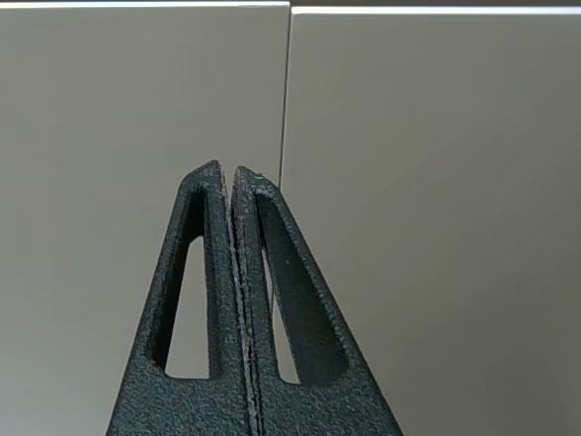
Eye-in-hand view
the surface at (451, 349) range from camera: 44 cm
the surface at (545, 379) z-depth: 46 cm
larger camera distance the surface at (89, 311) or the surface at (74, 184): the surface at (89, 311)
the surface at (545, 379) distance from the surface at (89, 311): 31 cm
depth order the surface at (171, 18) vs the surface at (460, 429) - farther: the surface at (460, 429)
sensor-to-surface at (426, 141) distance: 32 cm
